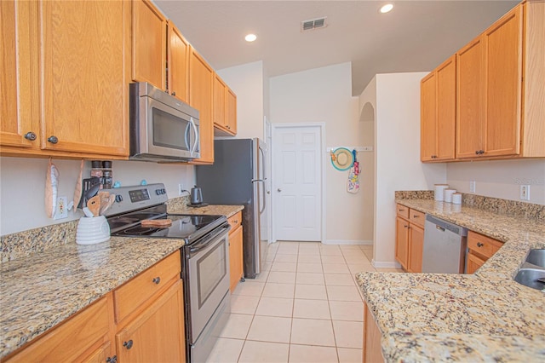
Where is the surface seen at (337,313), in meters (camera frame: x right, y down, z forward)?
(0.58, 1.16, 2.15)

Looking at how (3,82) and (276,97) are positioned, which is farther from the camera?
(276,97)

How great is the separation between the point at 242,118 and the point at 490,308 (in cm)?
331

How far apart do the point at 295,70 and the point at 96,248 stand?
3.78 metres

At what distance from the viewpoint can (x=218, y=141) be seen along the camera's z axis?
2.80 meters

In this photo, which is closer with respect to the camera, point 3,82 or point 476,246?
point 3,82

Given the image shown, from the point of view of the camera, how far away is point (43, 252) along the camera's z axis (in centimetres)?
115

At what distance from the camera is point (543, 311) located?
24.6 inches

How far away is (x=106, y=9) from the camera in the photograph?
3.97ft

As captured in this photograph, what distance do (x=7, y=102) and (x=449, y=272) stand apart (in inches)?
109

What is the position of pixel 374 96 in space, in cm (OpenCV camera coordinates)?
(135, -113, 323)

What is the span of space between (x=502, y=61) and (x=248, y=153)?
2265 millimetres

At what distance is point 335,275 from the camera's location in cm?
293

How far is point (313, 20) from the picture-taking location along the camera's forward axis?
2.65 metres

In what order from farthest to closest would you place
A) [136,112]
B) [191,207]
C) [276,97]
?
[276,97], [191,207], [136,112]

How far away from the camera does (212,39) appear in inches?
106

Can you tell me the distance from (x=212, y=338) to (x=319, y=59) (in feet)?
12.4

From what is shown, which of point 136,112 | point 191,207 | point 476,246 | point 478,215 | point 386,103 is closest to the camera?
point 136,112

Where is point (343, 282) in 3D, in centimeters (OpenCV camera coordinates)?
(80, 114, 274)

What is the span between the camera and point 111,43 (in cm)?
124

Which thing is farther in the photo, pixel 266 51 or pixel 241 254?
pixel 266 51

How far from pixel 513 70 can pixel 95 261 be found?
2.77m

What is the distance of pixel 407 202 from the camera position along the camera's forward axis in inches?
112
